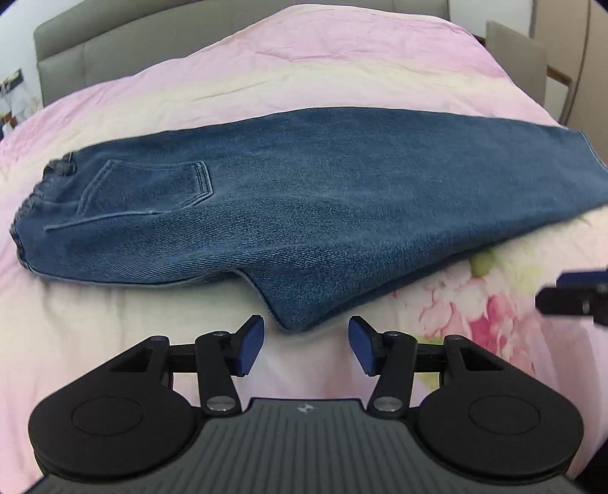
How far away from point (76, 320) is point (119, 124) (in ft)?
1.52

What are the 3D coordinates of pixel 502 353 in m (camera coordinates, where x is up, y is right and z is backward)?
(-0.067, 0.127, -0.144)

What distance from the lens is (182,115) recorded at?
42.7cm

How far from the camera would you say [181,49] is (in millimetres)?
829

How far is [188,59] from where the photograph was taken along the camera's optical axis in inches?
27.54

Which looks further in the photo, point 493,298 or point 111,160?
point 111,160

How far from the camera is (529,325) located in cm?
15.4

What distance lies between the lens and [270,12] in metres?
0.82

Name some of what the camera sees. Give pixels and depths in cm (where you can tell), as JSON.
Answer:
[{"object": "bedspread", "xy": [266, 76], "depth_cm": 53.5}, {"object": "jeans", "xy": [304, 182]}]

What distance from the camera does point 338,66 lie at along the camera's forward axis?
0.57 meters

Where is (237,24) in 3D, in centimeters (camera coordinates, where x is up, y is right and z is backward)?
(91.2, -29.0, -82.3)

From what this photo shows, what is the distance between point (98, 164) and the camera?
25.3 centimetres

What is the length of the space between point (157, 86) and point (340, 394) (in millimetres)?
792

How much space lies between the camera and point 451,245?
0.18 m

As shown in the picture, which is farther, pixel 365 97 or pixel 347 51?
pixel 347 51

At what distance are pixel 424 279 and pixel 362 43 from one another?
31.55 inches

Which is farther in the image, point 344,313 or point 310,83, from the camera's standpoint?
point 310,83

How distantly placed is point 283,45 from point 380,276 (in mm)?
830
